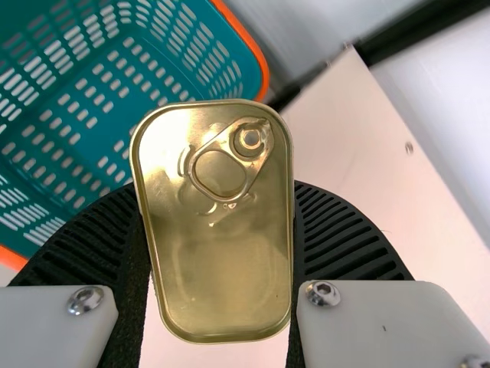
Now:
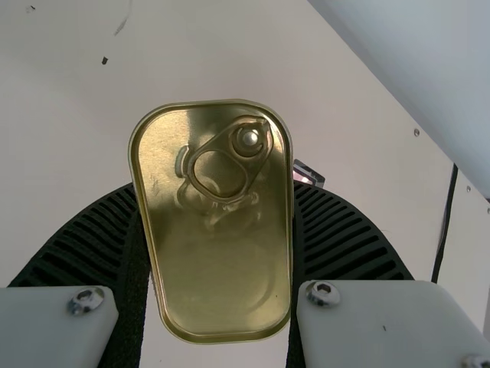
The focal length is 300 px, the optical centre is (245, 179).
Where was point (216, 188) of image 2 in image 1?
moved
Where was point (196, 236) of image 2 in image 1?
moved
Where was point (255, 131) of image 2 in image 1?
moved
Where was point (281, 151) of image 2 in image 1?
moved
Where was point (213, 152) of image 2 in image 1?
moved
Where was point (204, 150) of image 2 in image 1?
moved
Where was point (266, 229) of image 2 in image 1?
moved
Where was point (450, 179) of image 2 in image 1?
out of view
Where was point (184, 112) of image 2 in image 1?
moved
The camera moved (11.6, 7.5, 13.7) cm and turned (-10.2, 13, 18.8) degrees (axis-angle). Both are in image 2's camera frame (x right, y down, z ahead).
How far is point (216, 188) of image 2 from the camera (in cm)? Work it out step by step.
In image 1: it moved, so can't triangulate
Depth by eye ~ 10.0 cm
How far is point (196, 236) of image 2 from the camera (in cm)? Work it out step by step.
In image 1: it moved, so can't triangulate
Depth by eye ~ 10.3 cm
